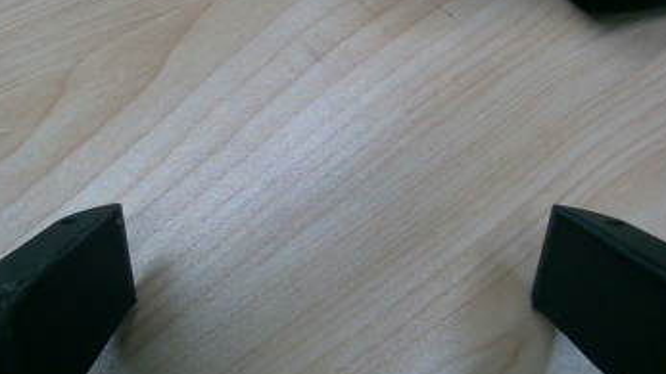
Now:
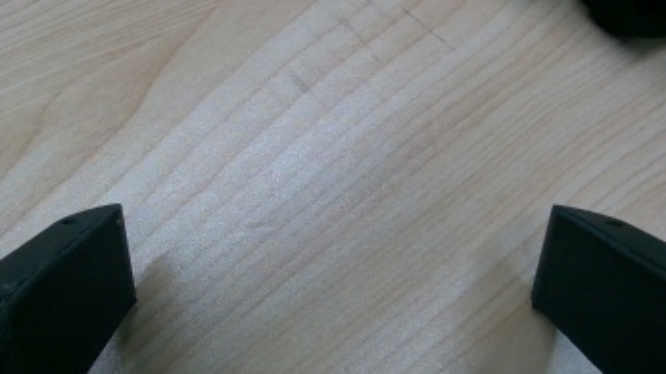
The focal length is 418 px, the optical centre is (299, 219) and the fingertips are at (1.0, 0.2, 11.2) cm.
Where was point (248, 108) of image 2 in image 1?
[263, 75]
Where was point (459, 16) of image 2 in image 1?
out of view
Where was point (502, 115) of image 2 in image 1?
[507, 85]
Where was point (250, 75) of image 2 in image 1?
[265, 45]
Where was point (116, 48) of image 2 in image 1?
[136, 19]
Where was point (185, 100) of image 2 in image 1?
[202, 67]
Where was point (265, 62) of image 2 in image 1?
[279, 33]
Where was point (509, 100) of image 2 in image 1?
[514, 72]
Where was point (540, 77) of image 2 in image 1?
[544, 50]
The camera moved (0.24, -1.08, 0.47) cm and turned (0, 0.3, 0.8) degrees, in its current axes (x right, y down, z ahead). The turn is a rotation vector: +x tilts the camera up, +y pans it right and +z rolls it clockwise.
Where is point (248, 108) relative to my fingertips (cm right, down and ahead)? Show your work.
Same point in image 1: (263, 75)
Lens distortion: small
Without the rotation = (263, 75) rotated by (0, -0.3, -0.8) degrees = (259, 75)
Shift in y = 75 - 108 = -33 px
Pixels from centre = 75 - 219 = -144 px
Depth = (focal length × move down - pixels from centre × move ahead) / shift = (418 × (-1.08) - (-144) × 0.47) / (-33) = (-451.44 - (-67.68)) / (-33) = -383.76 / (-33) = 11.6 cm
Right of the camera = (x - centre x) × depth / focal length = (248 - 299) × 11.6 / 418 = -1.4 cm
Down from the camera = (y - centre y) × depth / focal length = (108 - 219) × 11.6 / 418 = -3.1 cm
From the fingertips = (right, down, depth) - fingertips = (-1.4, -3.1, 11.6) - (1.0, 0.2, 11.2) = (-2.4, -3.3, 0.4) cm
Between the fingers? no
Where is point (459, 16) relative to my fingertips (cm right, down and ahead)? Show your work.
Same point in image 1: out of view, so can't triangulate
Depth by eye ≈ 13.3 cm
Right of the camera = (x - centre x) × depth / focal length = (459 - 299) × 13.3 / 418 = 5.1 cm
Down from the camera = (y - centre y) × depth / focal length = (16 - 219) × 13.3 / 418 = -6.5 cm
From the fingertips = (right, down, depth) - fingertips = (5.1, -6.5, 13.3) - (1.0, 0.2, 11.2) = (4.1, -6.7, 2.1) cm
Between the fingers? no
